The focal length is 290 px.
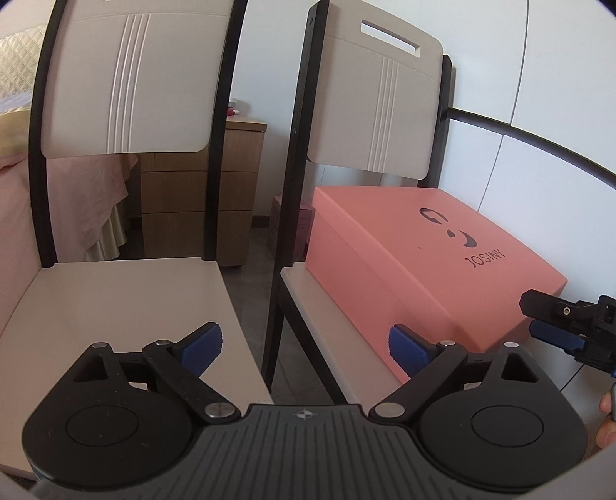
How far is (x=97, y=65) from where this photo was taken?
0.268 m

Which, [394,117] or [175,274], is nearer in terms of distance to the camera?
[175,274]

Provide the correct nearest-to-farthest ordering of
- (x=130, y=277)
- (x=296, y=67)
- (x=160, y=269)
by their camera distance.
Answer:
1. (x=130, y=277)
2. (x=160, y=269)
3. (x=296, y=67)

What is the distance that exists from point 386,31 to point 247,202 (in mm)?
713

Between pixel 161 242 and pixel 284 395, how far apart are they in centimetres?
63.5

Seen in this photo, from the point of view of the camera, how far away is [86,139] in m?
0.311

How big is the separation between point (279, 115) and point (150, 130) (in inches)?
39.64

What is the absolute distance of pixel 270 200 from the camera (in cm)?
139.9

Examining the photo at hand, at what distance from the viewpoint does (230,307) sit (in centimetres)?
37.5

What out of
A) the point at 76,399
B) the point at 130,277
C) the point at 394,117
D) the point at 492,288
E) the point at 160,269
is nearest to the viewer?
the point at 76,399

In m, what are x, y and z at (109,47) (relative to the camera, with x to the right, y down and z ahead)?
(-0.288, -0.310, 0.262)

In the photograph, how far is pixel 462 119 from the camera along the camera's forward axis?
0.494m

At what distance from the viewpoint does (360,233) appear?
346 millimetres

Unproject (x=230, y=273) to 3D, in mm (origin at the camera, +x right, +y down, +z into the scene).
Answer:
(-296, 64, 1120)

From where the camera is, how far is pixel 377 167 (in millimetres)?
510

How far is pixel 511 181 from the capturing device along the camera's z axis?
16.20 inches

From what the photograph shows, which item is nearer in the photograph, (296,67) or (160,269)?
(160,269)

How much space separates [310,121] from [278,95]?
94.2 centimetres

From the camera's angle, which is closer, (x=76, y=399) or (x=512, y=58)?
(x=76, y=399)

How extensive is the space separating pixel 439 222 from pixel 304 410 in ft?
1.300

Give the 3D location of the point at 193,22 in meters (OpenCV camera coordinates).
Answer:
(-0.166, -0.351, 0.297)

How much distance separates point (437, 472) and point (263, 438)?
0.036m

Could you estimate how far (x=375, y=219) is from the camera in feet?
1.199
